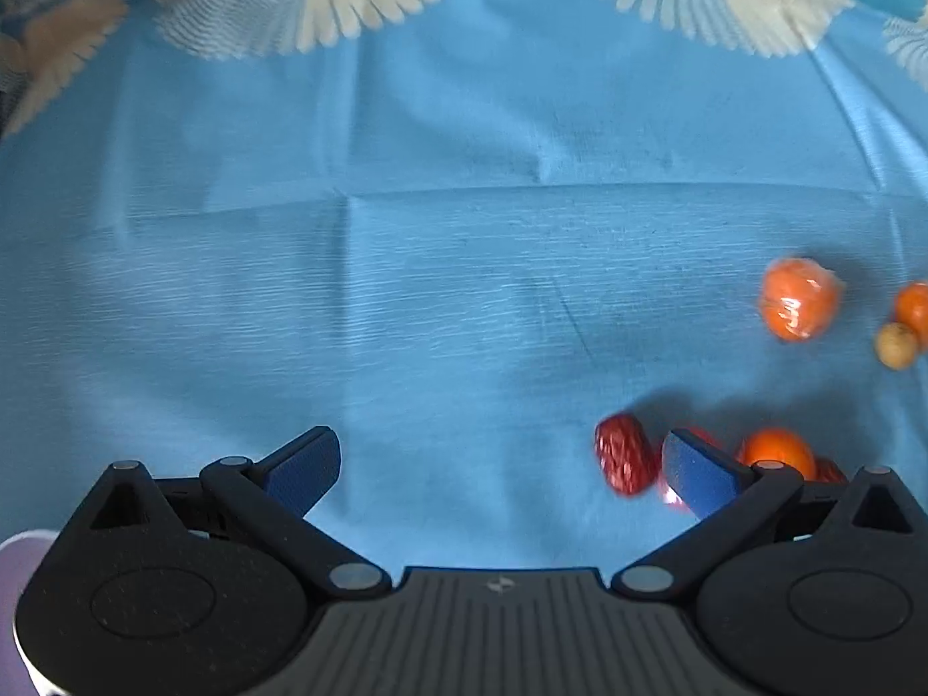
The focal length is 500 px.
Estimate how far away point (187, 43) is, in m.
0.24
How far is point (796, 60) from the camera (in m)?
0.27
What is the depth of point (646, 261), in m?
0.21
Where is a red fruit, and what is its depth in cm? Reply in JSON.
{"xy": [628, 461], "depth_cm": 17.3}
